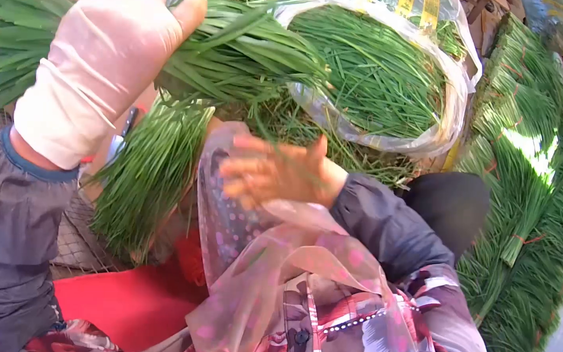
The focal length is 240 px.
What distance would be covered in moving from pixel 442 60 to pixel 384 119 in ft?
0.896

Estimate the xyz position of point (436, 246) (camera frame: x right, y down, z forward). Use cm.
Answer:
(21.1, 9.4, 26.7)

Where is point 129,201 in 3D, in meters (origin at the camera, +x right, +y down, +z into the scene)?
(-0.386, 0.070, 0.532)

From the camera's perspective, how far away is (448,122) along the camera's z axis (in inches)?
21.32

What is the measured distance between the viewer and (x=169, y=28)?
4.43 inches

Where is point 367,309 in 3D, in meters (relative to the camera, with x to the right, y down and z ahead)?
(0.090, 0.131, 0.204)

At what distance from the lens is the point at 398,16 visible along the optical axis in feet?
1.888

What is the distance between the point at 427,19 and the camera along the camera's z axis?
580 millimetres

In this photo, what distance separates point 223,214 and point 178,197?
0.622ft

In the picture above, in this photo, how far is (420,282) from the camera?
23.8cm

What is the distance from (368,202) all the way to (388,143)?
1.129ft

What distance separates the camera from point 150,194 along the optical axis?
537mm

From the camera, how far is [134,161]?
0.532 metres

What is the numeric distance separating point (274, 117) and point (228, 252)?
18.18 inches

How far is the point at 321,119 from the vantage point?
603 mm

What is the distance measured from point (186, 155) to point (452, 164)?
2.913ft

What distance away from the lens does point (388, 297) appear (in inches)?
7.84
